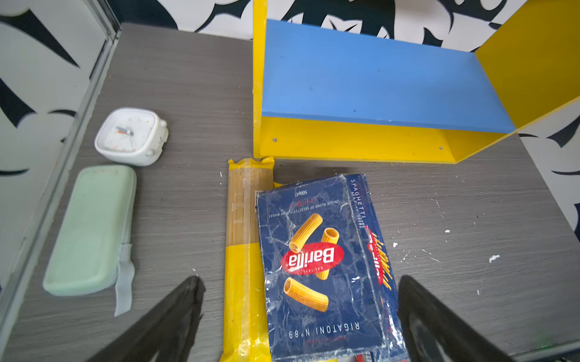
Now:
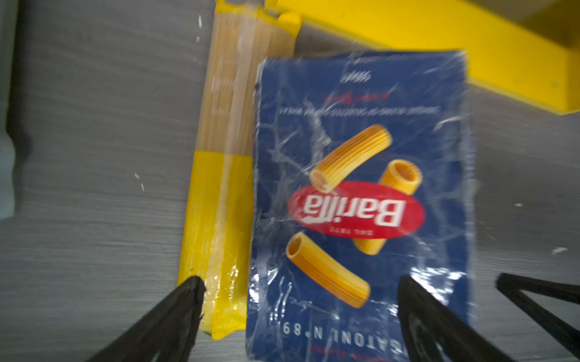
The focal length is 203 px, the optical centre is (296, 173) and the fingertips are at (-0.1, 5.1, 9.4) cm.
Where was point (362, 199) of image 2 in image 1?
[314, 251]
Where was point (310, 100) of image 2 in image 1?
[282, 208]
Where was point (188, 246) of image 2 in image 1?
[228, 306]
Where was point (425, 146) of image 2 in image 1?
[338, 219]
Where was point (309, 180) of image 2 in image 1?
[289, 248]
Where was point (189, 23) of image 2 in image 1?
[215, 177]
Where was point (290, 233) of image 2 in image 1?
[284, 279]
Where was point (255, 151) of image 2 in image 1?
[260, 239]
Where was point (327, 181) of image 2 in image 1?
[297, 246]
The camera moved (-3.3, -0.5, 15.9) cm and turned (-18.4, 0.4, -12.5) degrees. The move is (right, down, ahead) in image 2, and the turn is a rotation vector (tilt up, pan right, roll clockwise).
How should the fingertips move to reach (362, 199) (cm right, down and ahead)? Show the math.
Same point in image 1: (314, 251)
Lens distortion: small
Without the rotation = (314, 251) rotated by (18.4, -0.4, 12.5) degrees = (302, 184)
Disparity in x = 302 - 362 = -60 px
Pixels from centre = 302 - 296 = 6 px
Depth = (focal length × move right - pixels from centre × move ahead) / disparity = (203 × (-3.3) - 6 × 15.9) / (-60) = (-669.9 - 95.4) / (-60) = -765.3 / (-60) = 12.8 cm
Right of the camera ≈ 4.1 cm
Down from the camera ≈ 1.5 cm
From the fingertips = (right, down, depth) - fingertips = (4.1, 1.5, 12.8) - (-0.1, 5.1, 9.4) = (4.2, -3.6, 3.4) cm
Between the fingers? no
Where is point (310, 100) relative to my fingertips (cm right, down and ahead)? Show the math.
Same point in image 1: (282, 208)
Lens distortion: small, but non-square pixels can throw off triangulation
Estimated depth ≈ 14.8 cm
Right of the camera ≈ 1.0 cm
Down from the camera ≈ -5.0 cm
From the fingertips = (right, down, depth) - fingertips = (1.0, -5.0, 14.8) - (-0.1, 5.1, 9.4) = (1.1, -10.1, 5.4) cm
Between the fingers? no
